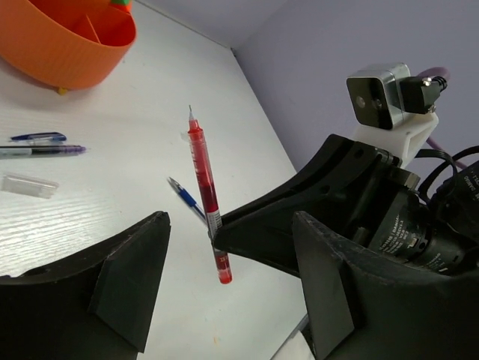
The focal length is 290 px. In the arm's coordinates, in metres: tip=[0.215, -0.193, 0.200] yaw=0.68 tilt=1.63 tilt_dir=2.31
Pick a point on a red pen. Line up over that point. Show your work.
Red pen: at (195, 133)
Spot straight below the gripper: (69, 316)
Offset right in the picture ≈ -0.029 m, after correcting for the viewing angle (in raw pixels, the point is right of the landing spot)
Offset up in the picture ≈ 0.040 m
Picture right, in the arm's axes = (cos(yaw), sin(yaw)) = (cos(0.68), sin(0.68)) = (0.778, 0.629)
Picture up, in the arm's axes = (-sin(yaw), cos(yaw)) = (-0.629, 0.778)
Move = offset right × picture right + offset up × picture up = -0.029 × (0.778, 0.629) + 0.040 × (-0.629, 0.778) = (-0.048, 0.013) m
Target = tip + move = (0.215, -0.193) + (-0.048, 0.013) = (0.167, -0.180) m
Distance to move = √((-0.048)² + 0.013²) = 0.050 m
Already lined up (within 0.02 m)? 0.050 ≥ 0.02, so no
